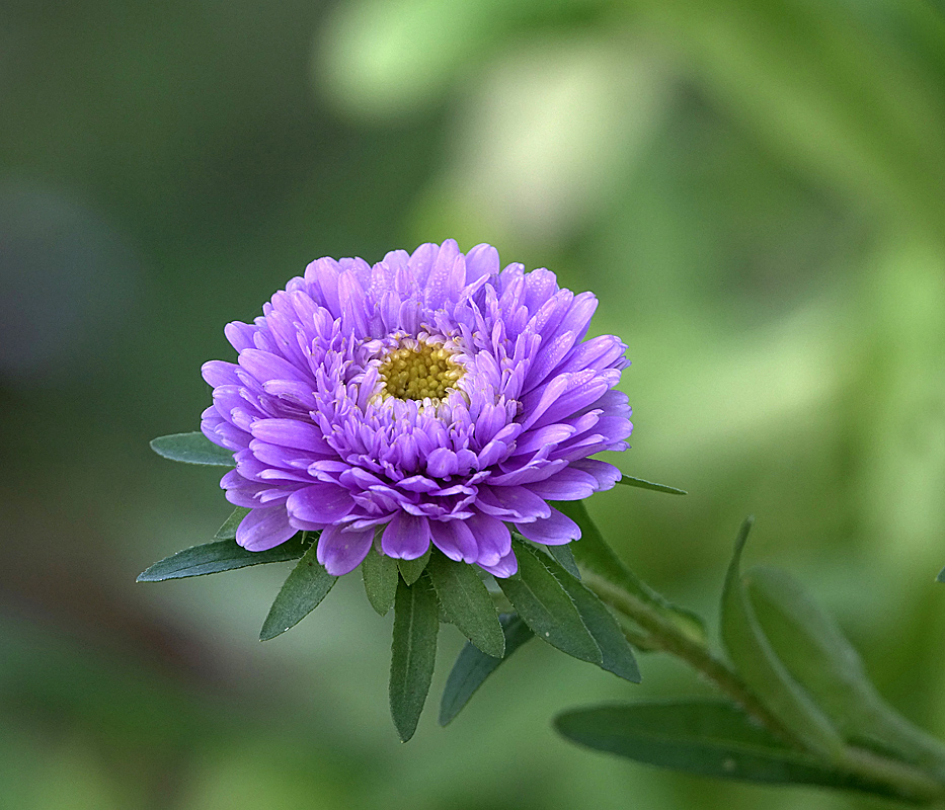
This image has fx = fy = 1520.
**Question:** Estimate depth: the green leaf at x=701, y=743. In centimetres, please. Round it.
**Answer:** ~25 cm

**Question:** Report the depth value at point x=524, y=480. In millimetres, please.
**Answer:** ~194 mm

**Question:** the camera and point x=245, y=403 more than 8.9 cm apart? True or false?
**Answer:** true

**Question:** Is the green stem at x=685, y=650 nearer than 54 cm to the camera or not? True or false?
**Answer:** true

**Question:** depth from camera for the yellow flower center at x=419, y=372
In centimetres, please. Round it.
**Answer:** ~21 cm

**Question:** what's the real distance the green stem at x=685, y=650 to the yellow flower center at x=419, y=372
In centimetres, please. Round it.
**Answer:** ~6 cm

